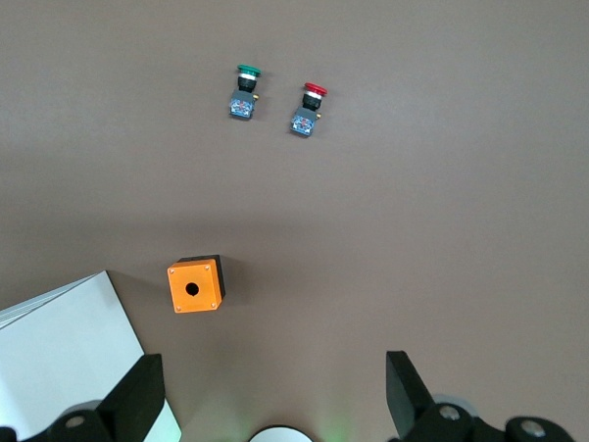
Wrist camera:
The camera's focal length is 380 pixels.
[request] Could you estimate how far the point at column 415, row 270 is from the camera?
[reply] 65.9 cm
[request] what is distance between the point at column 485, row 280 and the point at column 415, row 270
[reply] 12.5 cm
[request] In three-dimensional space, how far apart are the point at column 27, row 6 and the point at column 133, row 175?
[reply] 31.6 cm
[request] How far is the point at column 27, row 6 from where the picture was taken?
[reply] 62.1 cm
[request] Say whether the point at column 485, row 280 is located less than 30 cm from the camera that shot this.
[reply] no
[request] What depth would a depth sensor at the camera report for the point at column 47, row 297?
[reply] 61.0 cm
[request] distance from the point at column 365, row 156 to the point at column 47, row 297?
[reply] 56.4 cm
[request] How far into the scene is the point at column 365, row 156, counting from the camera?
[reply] 63.1 cm
